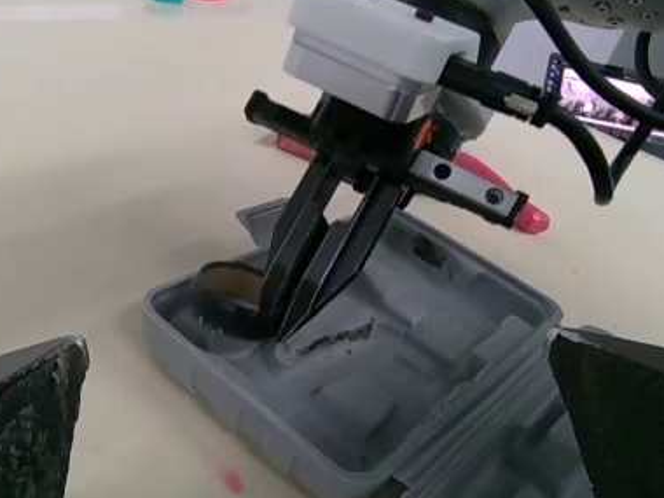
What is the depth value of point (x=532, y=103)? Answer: Approx. 8.2 inches
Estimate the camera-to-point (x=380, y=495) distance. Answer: Approx. 9.5 inches
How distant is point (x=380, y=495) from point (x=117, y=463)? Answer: Approx. 3.6 inches
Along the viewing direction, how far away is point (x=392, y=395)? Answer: Approx. 10.9 inches
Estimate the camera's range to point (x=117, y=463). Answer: Approx. 8.6 inches
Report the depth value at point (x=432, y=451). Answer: Approx. 9.7 inches
